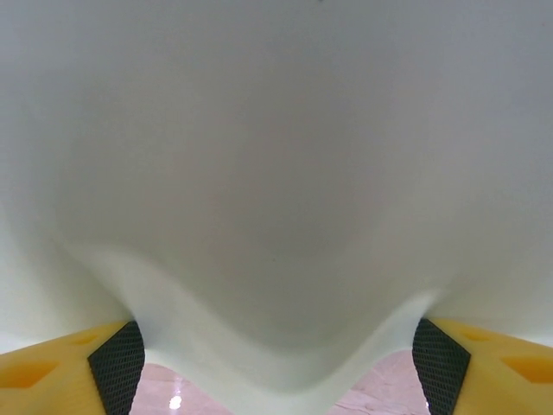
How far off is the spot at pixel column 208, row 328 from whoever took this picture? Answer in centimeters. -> 8.8
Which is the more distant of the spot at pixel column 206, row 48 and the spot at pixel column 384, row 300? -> spot at pixel column 384, row 300
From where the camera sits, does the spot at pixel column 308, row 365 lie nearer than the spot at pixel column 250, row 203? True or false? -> false
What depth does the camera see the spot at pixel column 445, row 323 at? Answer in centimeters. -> 8.3
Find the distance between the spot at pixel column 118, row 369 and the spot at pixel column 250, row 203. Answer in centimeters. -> 5.3
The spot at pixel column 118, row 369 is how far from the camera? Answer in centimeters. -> 8.1
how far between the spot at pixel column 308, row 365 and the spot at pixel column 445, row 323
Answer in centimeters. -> 3.9
